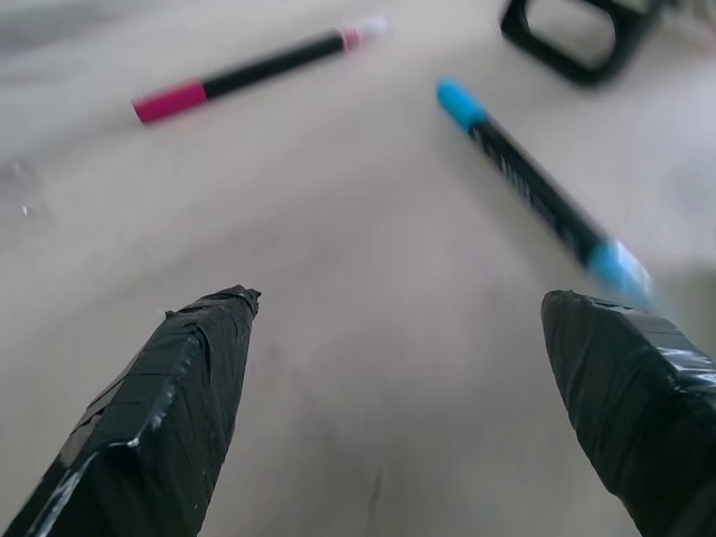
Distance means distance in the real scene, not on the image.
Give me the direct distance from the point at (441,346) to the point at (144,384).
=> 3.3 inches.
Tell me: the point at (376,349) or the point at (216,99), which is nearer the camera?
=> The point at (376,349).
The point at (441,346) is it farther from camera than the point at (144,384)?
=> Yes.
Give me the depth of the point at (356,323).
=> 5.1 inches.
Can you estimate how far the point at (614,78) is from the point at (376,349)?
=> 7.4 inches.
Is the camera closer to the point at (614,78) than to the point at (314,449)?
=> No.
